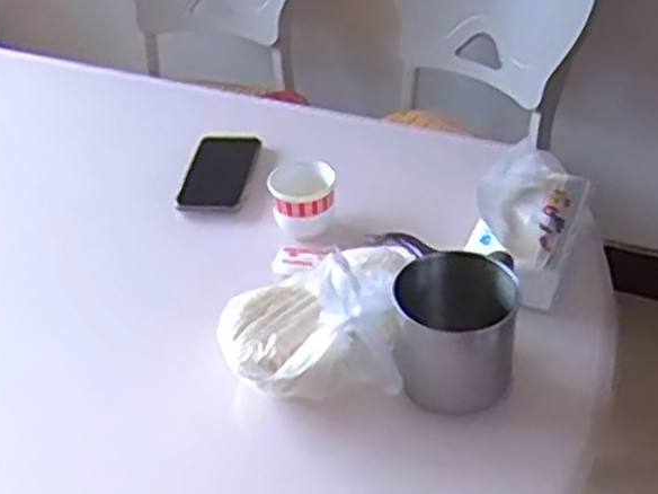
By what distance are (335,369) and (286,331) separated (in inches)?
2.08

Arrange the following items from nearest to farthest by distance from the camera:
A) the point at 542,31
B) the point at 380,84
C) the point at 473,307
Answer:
the point at 473,307 → the point at 542,31 → the point at 380,84

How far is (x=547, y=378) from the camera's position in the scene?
2.550ft

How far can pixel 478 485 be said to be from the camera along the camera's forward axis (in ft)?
2.76

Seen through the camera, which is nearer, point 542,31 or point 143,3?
point 542,31

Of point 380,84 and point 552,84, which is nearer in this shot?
point 552,84

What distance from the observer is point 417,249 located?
89.2 cm

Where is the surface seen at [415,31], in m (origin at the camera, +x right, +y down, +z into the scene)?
(0.174, -0.435, 1.793)

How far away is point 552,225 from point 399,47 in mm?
1052

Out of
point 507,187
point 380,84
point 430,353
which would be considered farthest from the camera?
point 380,84

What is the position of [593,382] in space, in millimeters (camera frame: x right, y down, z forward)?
(238, 122, 793)

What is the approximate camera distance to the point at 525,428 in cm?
77.8

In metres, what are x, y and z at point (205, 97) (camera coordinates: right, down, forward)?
(-0.170, -0.206, 1.238)

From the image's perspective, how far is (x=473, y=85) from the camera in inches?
69.79

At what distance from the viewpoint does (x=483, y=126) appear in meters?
1.80

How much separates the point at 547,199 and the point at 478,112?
934 mm

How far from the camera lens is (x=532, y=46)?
1.63m

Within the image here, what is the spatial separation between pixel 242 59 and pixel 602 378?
1.36m

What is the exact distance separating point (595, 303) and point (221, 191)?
1.436 ft

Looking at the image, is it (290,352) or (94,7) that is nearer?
(290,352)

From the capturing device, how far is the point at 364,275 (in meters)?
0.74

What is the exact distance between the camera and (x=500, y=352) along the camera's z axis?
29.07 inches

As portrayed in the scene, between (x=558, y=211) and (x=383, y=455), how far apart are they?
296mm
